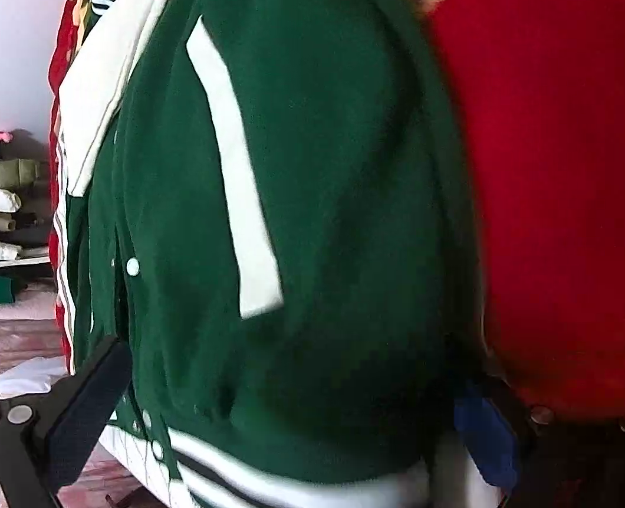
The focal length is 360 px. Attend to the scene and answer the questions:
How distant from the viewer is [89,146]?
1.261 ft

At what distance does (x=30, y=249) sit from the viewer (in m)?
1.372

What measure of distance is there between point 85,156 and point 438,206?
1.509 ft

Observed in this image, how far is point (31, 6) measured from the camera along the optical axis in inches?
31.61

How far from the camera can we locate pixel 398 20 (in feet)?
0.310

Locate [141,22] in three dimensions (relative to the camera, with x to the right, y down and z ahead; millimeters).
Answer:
(-154, -212, 256)

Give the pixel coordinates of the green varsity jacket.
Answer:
[304,197]

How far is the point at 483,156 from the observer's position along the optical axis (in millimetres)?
92

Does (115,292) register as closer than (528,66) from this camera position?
No

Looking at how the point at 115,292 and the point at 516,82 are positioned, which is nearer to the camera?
the point at 516,82

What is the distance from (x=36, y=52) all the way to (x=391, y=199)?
1713 mm

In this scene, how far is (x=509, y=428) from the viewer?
7.2 cm

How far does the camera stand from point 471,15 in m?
0.085

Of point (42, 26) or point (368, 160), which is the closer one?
point (368, 160)

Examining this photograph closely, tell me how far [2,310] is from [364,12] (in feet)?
6.275

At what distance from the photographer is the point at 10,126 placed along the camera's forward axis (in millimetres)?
1341

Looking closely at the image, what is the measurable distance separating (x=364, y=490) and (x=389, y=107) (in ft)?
0.418

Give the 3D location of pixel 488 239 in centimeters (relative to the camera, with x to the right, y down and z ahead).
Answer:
(5.1, -0.3, 9.5)
